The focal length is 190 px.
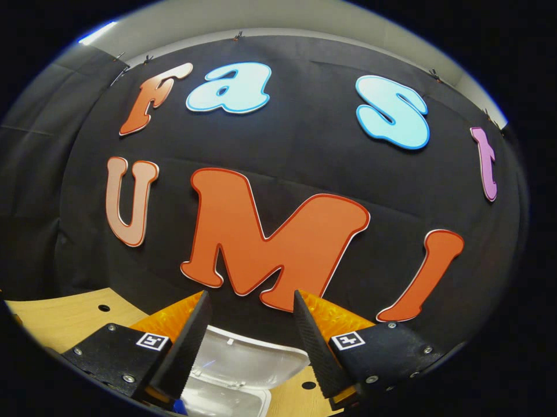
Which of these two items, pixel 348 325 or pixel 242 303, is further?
pixel 242 303

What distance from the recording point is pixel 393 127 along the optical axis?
0.29 m

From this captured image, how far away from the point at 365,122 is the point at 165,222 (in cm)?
50.5

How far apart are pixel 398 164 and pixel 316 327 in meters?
0.34

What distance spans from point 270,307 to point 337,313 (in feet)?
1.00

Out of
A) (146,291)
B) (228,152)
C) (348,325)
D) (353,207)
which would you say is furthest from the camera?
(146,291)

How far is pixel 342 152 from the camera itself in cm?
30.6

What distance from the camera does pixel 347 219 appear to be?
30.5 cm

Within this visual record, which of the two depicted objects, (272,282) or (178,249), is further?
(178,249)

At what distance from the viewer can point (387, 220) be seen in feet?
0.97

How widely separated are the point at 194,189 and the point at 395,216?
0.41 metres

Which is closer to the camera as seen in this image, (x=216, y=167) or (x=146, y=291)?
(x=216, y=167)

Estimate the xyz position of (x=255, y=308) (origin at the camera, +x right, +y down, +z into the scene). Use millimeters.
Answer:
(-43, 256, 358)

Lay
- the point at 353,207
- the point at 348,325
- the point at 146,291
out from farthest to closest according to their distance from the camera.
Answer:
the point at 146,291 → the point at 353,207 → the point at 348,325

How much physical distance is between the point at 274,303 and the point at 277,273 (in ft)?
0.29

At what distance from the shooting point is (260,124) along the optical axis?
1.088 ft

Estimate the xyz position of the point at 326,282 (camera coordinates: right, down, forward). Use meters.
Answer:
(0.096, 0.158, 0.319)

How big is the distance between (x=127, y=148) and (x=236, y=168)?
40.8 cm

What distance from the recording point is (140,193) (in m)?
0.39

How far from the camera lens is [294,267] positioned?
1.064 feet

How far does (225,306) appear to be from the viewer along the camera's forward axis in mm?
374

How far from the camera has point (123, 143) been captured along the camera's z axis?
1.333 ft

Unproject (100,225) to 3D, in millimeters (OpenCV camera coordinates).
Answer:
(-670, 67, 458)
